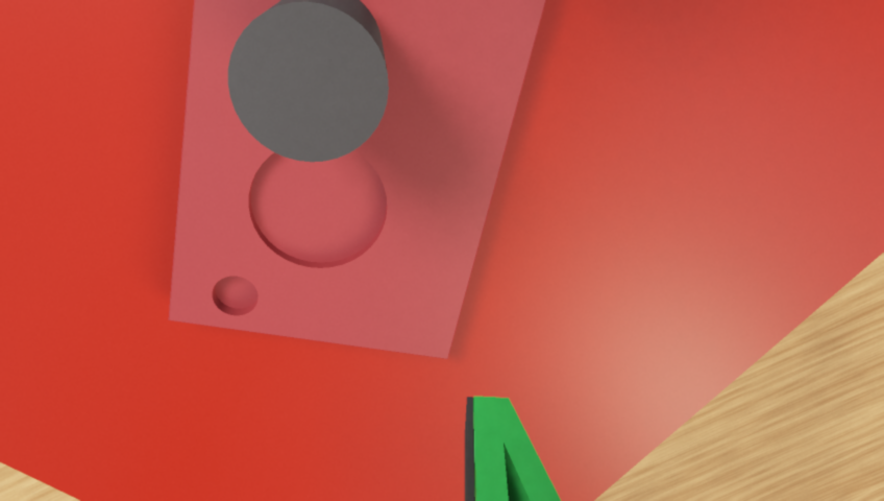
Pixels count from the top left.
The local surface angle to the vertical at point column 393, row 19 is 90°.
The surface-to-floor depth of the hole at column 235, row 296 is 6 mm.
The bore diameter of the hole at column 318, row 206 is 49 mm.
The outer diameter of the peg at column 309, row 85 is 38 mm.
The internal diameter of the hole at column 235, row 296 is 17 mm.
